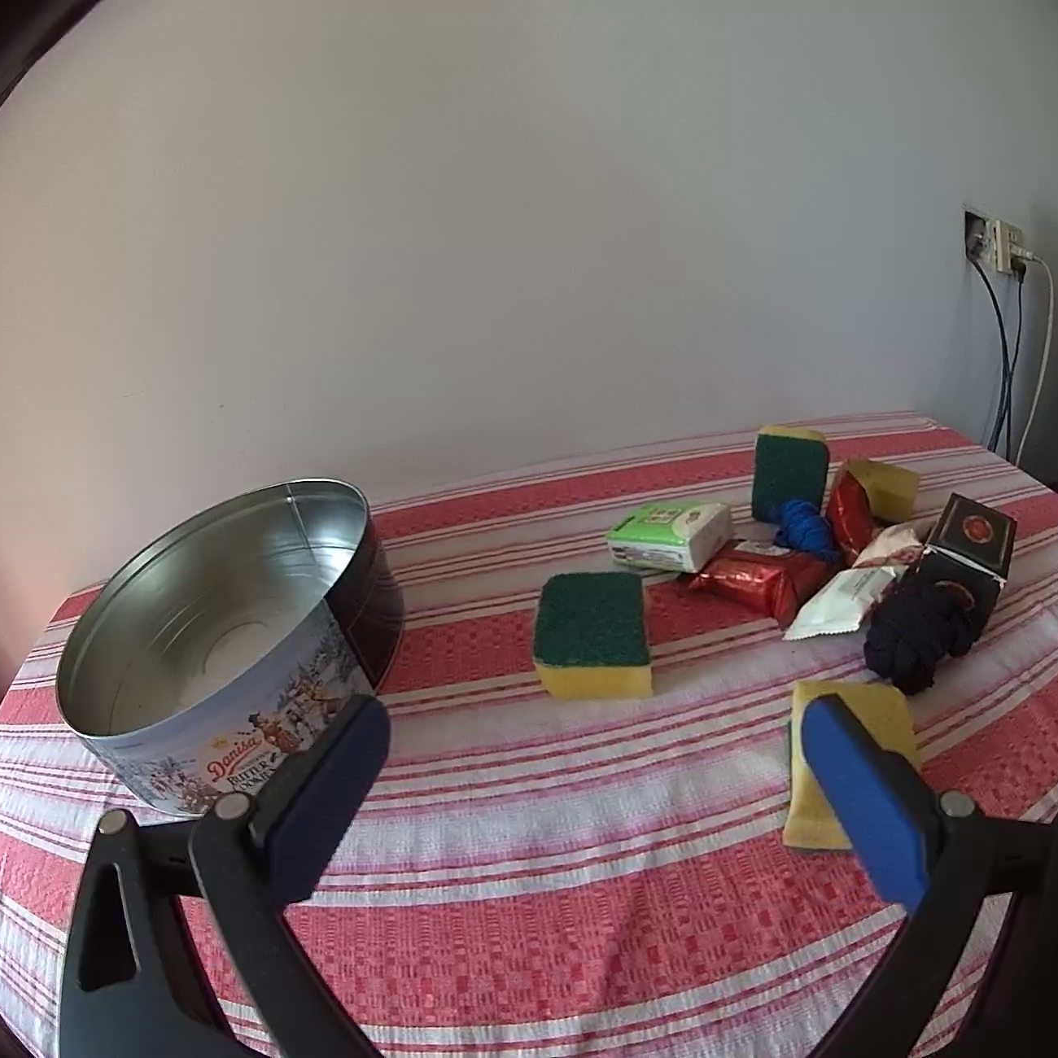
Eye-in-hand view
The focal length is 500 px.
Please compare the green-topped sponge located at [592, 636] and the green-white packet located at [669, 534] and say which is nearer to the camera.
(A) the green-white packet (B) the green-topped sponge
B
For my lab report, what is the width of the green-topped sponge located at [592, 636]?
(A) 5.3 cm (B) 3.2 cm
A
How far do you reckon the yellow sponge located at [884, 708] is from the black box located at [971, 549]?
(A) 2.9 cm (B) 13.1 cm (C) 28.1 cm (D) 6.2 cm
B
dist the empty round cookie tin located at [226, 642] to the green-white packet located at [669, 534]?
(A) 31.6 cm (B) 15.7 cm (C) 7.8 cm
A
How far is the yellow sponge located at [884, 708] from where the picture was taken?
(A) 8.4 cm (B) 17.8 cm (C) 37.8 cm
B
